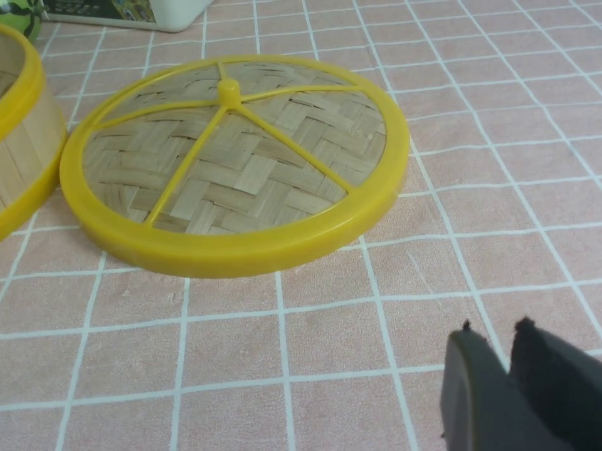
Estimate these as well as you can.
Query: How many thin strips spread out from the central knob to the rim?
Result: There are five strips.
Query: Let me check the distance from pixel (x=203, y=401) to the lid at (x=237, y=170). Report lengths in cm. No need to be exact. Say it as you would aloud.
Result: Fourteen centimetres.
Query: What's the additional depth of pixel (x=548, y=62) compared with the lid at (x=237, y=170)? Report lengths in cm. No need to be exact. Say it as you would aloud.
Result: Twelve centimetres.
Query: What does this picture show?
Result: A round woven lid with a yellow rim lies on a pinkish tiled surface, with part of a matching woven container at the left and dark gripper fingers at the lower right.
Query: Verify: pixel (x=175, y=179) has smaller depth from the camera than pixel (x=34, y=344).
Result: Nope.
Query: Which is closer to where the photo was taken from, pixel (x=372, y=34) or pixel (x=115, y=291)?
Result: Pixel (x=115, y=291).
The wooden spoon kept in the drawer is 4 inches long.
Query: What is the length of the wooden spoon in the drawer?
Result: 4 inches
